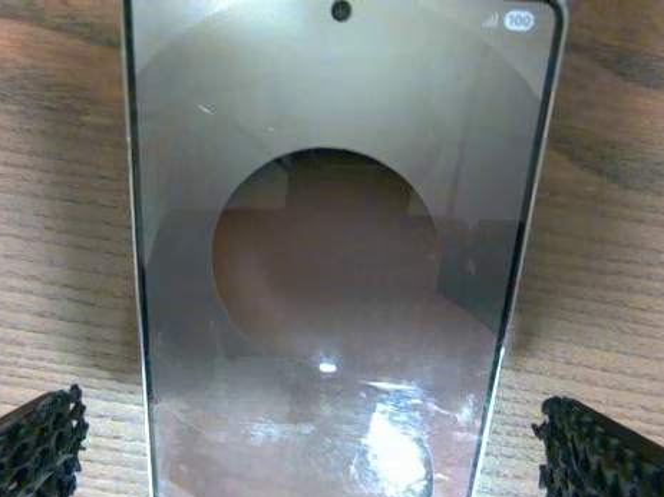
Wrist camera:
The phone at pixel 334,215 — how far ahead of the fingertips along the approach axis? [mm]
Approx. 15 millimeters
In gripper terms, how much left/right and up/down until the tool tip points at the phone at pixel 334,215? [mm]
Right: 3 millimeters, up: 39 millimeters
